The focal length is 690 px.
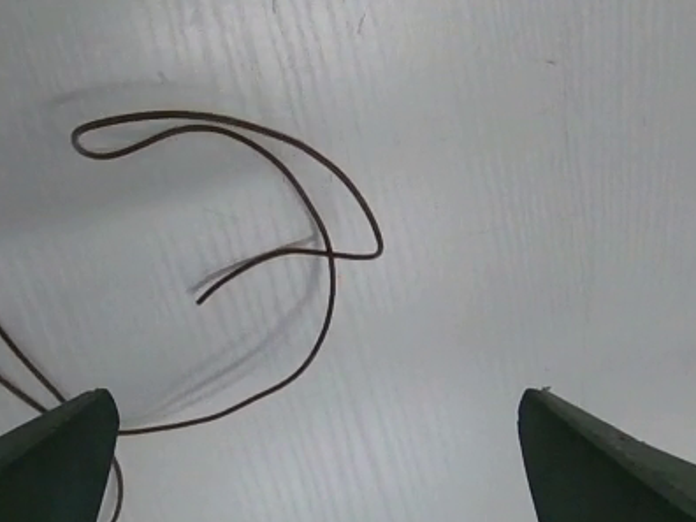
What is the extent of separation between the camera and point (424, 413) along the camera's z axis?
0.270m

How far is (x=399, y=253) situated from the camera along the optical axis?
0.243 m

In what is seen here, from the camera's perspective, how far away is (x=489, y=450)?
0.288 meters

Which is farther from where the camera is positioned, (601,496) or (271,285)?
(271,285)

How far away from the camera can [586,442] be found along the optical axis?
0.113 meters

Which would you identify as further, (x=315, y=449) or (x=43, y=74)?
(x=315, y=449)

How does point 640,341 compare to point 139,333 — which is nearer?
point 139,333

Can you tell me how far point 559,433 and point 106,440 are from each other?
0.091 metres

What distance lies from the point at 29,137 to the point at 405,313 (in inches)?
5.34

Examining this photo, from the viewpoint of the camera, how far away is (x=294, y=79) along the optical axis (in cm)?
21.1

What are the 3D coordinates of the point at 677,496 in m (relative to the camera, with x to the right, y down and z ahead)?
(0.042, 0.030, 0.087)

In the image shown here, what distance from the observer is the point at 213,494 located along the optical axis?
24.8cm

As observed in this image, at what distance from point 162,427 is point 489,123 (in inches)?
5.99

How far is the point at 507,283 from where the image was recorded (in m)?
0.262

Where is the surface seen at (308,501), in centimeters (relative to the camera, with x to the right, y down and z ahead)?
(-1.6, 9.5, 26.5)

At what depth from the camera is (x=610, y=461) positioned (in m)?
0.103

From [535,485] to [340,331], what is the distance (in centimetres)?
11.5

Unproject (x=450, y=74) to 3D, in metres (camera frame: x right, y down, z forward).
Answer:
(0.033, -0.059, 0.228)

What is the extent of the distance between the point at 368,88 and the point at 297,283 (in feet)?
0.218

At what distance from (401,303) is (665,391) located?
147mm

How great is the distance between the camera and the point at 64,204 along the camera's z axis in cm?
19.9

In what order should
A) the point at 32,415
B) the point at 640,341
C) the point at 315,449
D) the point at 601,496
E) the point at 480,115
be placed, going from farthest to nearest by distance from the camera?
the point at 640,341, the point at 315,449, the point at 480,115, the point at 32,415, the point at 601,496

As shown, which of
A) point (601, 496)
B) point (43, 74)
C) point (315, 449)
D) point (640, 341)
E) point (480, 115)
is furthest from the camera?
point (640, 341)
